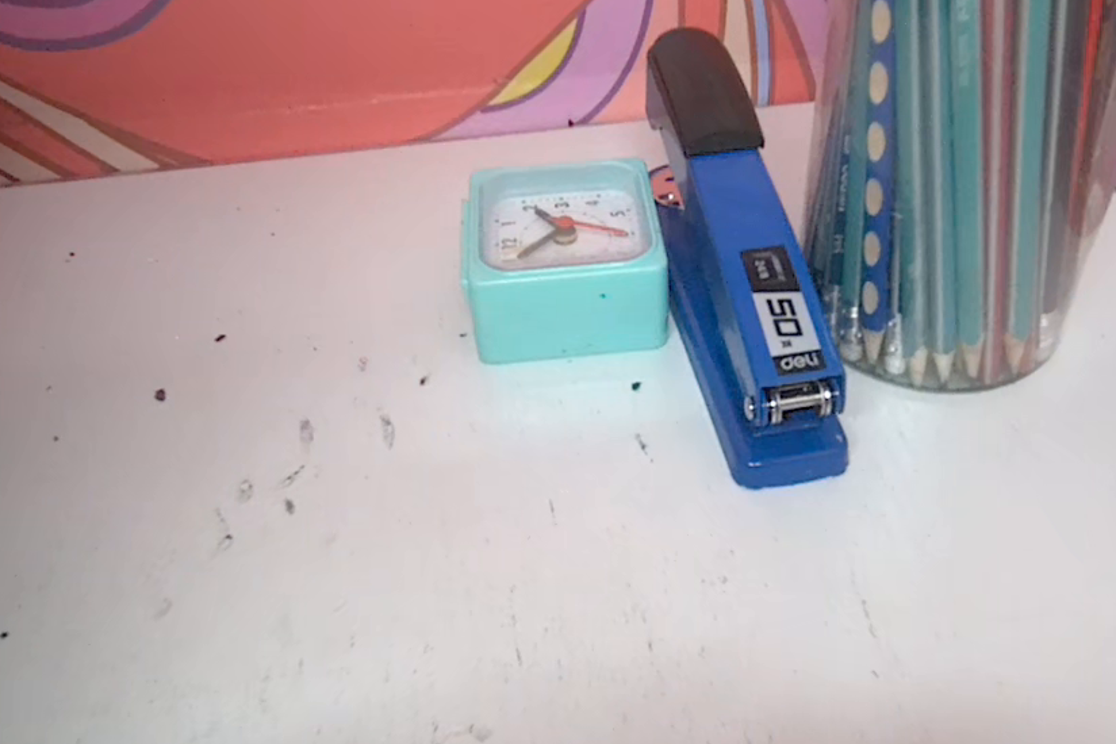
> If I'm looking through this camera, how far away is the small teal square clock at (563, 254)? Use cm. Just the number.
28.3
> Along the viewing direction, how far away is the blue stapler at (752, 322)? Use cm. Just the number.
24.9
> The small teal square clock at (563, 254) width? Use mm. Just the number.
62
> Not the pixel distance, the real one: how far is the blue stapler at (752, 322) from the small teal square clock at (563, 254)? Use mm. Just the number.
69
